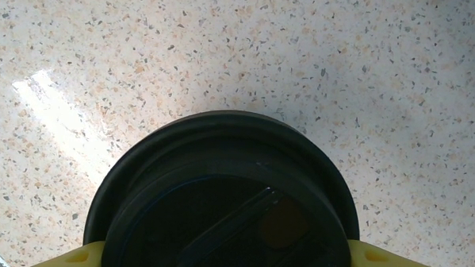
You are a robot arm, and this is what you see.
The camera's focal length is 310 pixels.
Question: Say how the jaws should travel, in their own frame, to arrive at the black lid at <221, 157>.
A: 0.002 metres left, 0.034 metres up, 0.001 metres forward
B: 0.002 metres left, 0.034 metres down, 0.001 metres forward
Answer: A

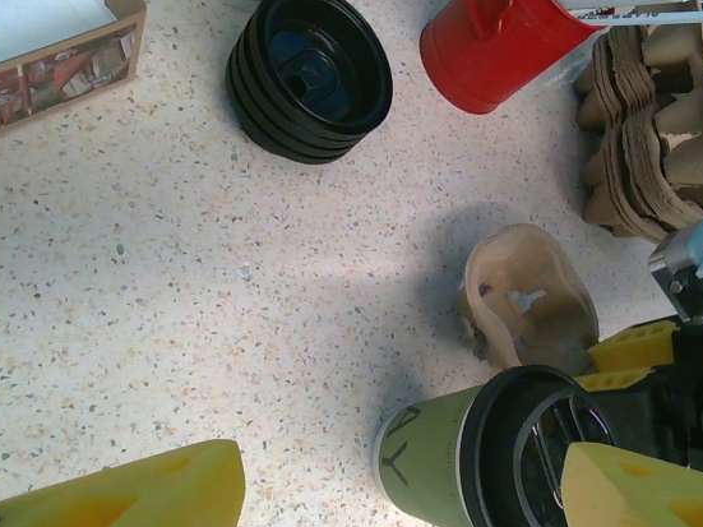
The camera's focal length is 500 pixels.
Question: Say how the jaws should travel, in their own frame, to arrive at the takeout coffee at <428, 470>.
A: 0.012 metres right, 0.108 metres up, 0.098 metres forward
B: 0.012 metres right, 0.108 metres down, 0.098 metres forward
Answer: B

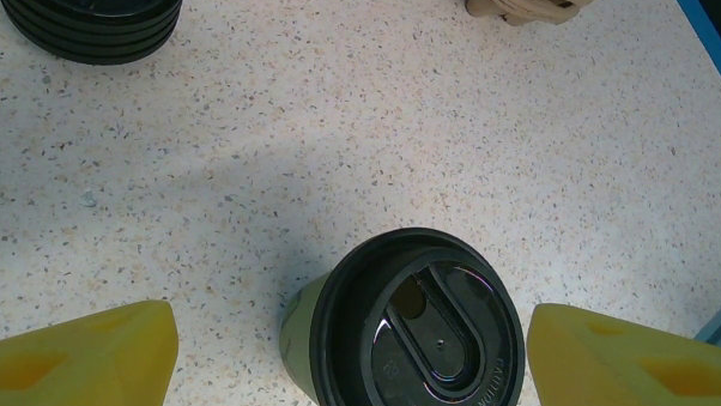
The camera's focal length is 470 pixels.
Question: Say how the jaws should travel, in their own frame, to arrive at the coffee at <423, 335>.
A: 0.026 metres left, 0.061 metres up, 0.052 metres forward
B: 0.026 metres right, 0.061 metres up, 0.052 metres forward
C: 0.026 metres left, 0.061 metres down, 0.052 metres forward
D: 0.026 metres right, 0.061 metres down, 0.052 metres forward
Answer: D

